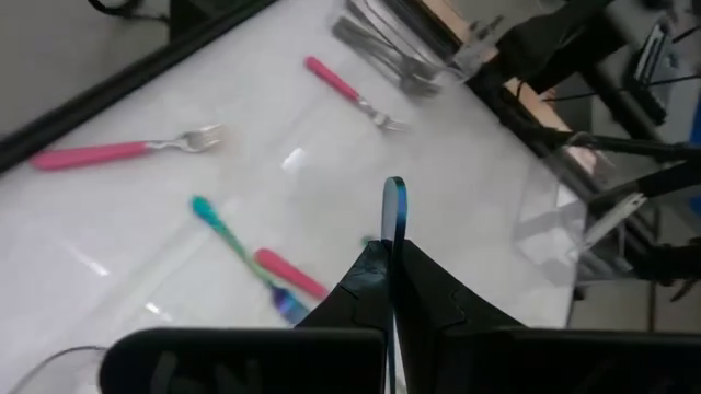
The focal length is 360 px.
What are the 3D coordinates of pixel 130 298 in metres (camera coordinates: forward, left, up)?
(0.343, 0.217, -0.095)

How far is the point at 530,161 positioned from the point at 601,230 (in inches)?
7.78

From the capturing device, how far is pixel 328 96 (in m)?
0.54

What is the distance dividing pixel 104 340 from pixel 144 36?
4.513ft

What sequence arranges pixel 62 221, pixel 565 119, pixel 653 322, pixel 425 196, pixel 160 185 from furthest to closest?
pixel 653 322 > pixel 565 119 > pixel 425 196 > pixel 160 185 > pixel 62 221

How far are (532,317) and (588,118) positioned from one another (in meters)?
0.65

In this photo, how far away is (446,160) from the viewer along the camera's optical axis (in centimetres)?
61.2

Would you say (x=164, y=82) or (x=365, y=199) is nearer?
(x=164, y=82)

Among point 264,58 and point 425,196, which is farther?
point 425,196

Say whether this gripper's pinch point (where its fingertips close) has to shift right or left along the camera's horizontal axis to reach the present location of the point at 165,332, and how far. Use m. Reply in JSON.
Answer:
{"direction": "left", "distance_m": 0.030}

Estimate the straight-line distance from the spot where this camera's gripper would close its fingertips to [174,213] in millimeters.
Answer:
345

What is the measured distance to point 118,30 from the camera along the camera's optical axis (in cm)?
129.3

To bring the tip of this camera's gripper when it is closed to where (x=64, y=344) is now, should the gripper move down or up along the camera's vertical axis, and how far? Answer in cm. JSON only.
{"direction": "down", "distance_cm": 10.8}

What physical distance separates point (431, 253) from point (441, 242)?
31 millimetres

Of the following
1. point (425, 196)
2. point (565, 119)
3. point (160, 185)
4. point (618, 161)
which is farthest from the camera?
point (565, 119)

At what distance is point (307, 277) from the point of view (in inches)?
16.62

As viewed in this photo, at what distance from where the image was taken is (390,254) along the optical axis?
9.4cm

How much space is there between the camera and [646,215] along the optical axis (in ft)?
2.87

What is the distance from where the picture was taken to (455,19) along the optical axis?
0.76 metres

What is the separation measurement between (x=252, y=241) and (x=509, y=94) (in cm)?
61.6

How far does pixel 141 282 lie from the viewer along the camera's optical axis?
0.35 meters

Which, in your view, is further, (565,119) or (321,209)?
(565,119)

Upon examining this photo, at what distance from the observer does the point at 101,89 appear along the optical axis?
38.1 cm

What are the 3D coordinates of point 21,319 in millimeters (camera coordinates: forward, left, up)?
(302, 286, -102)

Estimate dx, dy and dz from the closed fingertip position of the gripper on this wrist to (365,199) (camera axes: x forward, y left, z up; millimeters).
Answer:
(399, -7, 20)

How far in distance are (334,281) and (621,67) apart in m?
0.99

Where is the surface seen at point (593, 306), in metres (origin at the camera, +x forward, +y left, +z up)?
(2.027, -1.383, -0.615)
